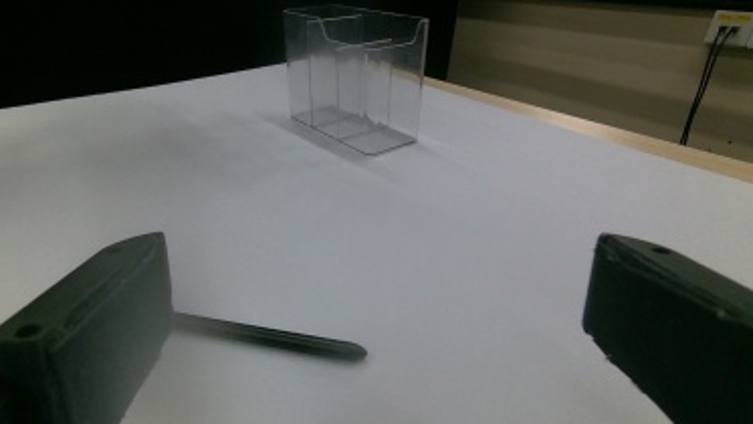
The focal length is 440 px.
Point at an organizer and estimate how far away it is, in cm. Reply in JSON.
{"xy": [358, 75], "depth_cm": 33.3}
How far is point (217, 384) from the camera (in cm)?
17.6
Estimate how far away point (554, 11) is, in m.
1.30
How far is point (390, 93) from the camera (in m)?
0.34
